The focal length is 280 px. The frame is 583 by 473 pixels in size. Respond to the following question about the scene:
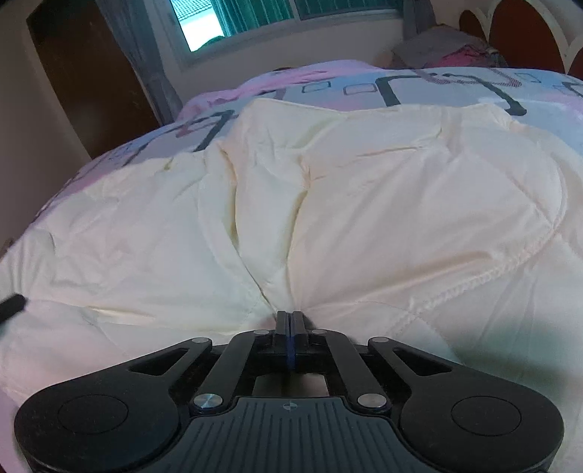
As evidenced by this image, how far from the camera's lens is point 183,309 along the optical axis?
0.469ft

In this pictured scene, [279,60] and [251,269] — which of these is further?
[279,60]

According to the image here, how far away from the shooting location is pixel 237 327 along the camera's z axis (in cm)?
13.6

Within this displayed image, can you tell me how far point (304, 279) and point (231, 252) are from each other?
0.047 m

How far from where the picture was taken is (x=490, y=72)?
0.465 m

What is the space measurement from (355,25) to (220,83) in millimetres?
1036

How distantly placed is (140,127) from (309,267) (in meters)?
2.312

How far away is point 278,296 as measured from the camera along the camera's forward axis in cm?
14.3

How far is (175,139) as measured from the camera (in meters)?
0.564

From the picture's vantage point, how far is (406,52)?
1285 mm

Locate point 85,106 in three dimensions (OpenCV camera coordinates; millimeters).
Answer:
(-1756, -1146, 1699)

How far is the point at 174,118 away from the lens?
1.784 metres

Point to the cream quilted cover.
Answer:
(365, 204)

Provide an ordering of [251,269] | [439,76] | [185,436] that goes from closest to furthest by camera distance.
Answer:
[185,436], [251,269], [439,76]

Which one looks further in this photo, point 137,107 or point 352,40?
point 137,107

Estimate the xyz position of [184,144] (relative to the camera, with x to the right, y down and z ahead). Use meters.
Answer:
(-0.216, -0.189, 0.516)

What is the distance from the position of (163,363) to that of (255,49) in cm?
203.4

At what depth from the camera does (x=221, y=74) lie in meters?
1.707
